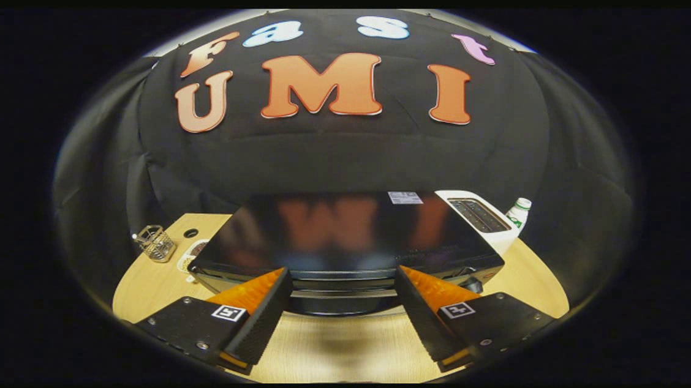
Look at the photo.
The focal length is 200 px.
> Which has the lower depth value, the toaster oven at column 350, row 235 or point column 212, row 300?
Point column 212, row 300.
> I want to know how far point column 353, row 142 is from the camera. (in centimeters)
61.9 cm.
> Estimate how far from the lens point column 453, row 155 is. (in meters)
0.628 m.
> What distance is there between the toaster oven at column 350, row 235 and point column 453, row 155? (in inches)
23.3 in.
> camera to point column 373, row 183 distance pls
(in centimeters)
68.1 cm.
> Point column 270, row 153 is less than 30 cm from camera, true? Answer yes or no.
No.
